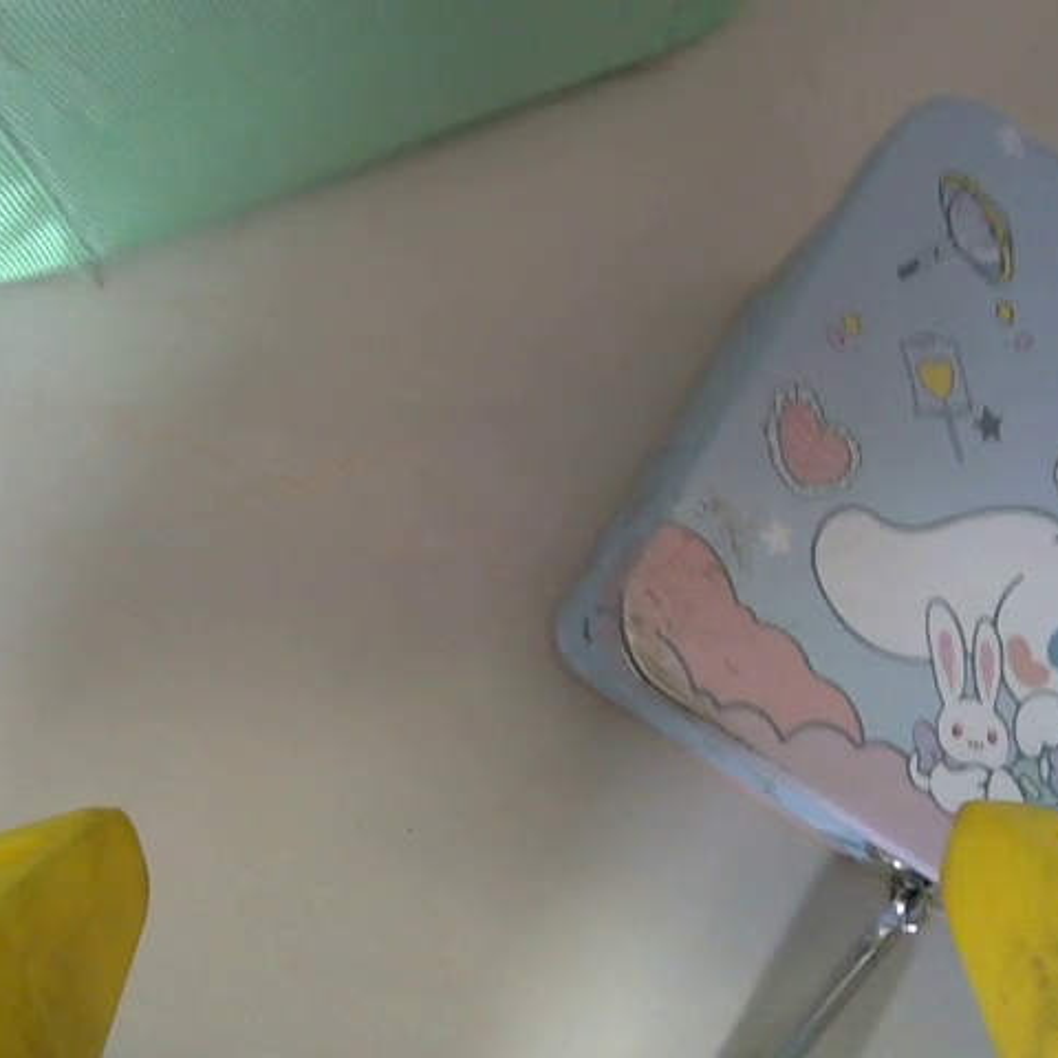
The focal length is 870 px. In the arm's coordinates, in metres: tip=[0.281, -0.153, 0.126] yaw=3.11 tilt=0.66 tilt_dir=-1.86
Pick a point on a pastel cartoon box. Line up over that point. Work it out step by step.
Pastel cartoon box: at (911, 578)
Going straight down, the gripper lands at: (445, 767)
Gap right in the image ≈ 0.073 m
Gap up in the image ≈ 0.035 m
Image right, in the arm's axes = (cos(yaw), sin(yaw)) = (cos(3.11), sin(3.11)) = (-1.000, 0.032)
Image up, in the arm's axes = (-sin(yaw), cos(yaw)) = (-0.032, -1.000)
Move = gap right × image right + gap up × image up = 0.073 × (-1.000, 0.032) + 0.035 × (-0.032, -1.000) = (-0.074, -0.033) m
New position = tip + move = (0.281, -0.153) + (-0.074, -0.033) = (0.207, -0.186) m
Distance to move = √((-0.074)² + (-0.033)²) = 0.081 m
Lined up before moving (within 0.02 m)? 0.081 ≥ 0.02, so no
